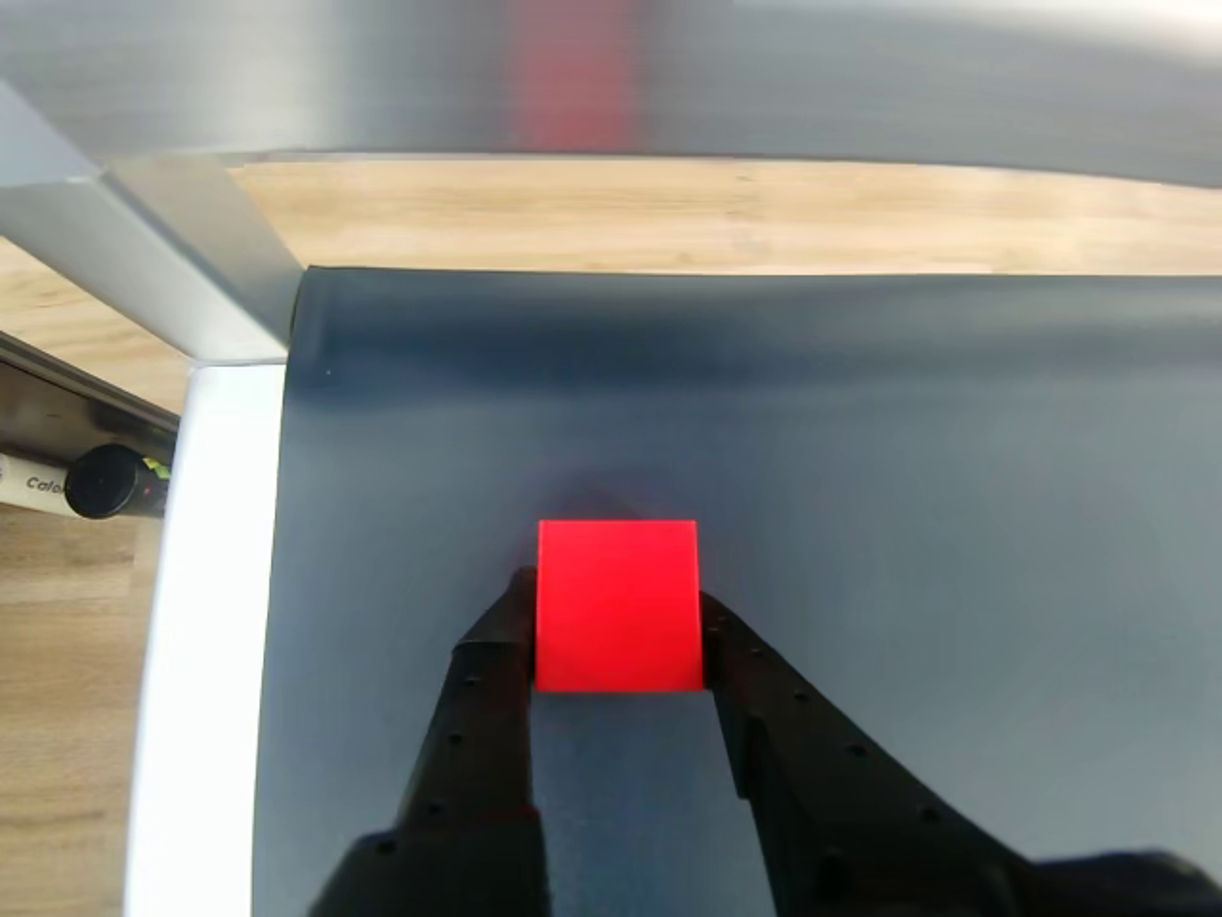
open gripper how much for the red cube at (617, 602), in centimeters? approx. 3.6 cm
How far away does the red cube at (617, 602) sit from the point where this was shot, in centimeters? approx. 10.2 cm
